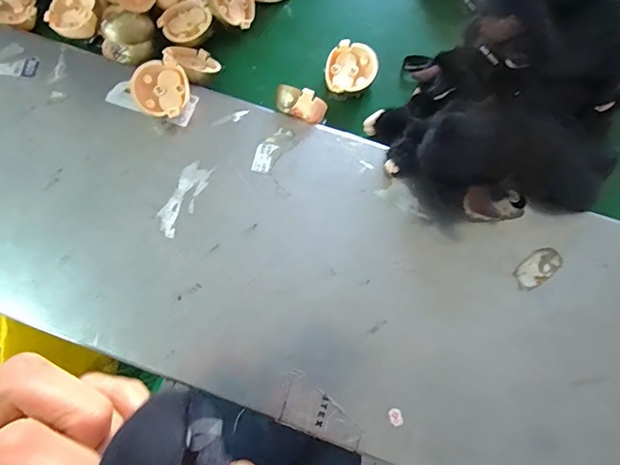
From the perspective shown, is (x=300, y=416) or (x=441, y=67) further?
(x=441, y=67)

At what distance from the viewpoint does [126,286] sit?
0.346 metres

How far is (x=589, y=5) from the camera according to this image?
294 mm

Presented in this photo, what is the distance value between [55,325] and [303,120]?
0.866ft

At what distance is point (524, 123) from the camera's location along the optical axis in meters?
0.315

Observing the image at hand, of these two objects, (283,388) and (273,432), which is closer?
(283,388)

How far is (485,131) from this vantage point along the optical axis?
31.9 centimetres

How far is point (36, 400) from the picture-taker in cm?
15.4

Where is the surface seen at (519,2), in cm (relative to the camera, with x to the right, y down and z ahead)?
(15.0, -16.5, 30.7)

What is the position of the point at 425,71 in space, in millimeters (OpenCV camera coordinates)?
(105, -147, 392)

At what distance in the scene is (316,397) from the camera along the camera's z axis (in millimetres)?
328

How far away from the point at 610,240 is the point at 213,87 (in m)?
0.370

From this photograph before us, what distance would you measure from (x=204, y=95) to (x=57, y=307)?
0.217m

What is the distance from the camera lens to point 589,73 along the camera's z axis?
31.5cm

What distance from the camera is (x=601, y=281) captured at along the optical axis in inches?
13.54

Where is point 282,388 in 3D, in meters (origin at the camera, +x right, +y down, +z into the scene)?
(-0.021, 0.120, 0.330)

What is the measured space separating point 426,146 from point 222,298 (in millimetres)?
203

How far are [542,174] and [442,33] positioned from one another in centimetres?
18.8

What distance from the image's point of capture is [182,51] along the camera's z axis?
0.405m

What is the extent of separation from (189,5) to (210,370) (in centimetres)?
34.3
